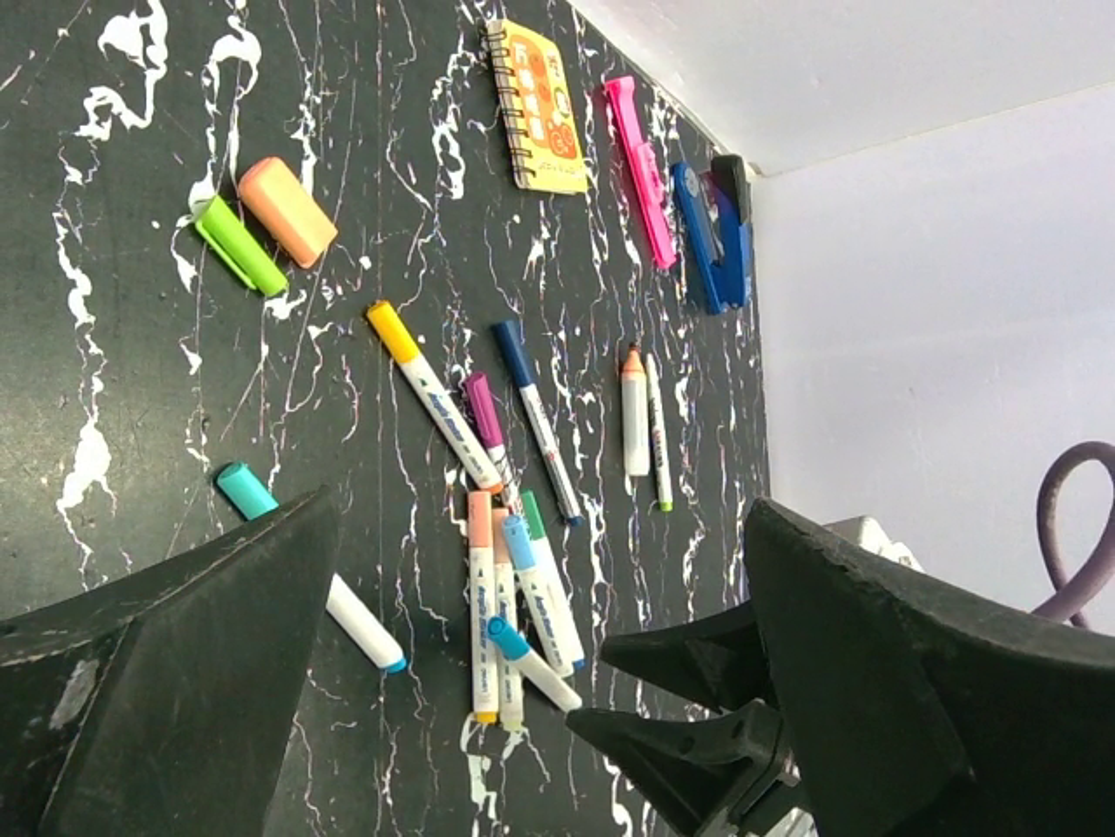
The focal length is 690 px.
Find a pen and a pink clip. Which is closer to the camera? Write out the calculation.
Pen: at (509, 332), depth ≈ 40.2 cm
Pink clip: at (621, 88), depth ≈ 55.4 cm
Comparison: 40.2 < 55.4
Closer to the camera: pen
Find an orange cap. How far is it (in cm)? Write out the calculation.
Location: (272, 192)
Edge pixels: (267, 227), (307, 194)
Apparent size = √((307 − 267)² + (227 − 194)²) = 52 px
Real size ≈ 2.2 cm
Depth = focal length × real size ÷ apparent size = 690 × 2.2 ÷ 52 = 29.2 cm
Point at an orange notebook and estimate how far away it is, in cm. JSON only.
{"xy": [535, 103], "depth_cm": 44.4}
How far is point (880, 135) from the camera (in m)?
0.789
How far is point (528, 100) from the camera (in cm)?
43.8
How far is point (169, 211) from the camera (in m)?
0.254
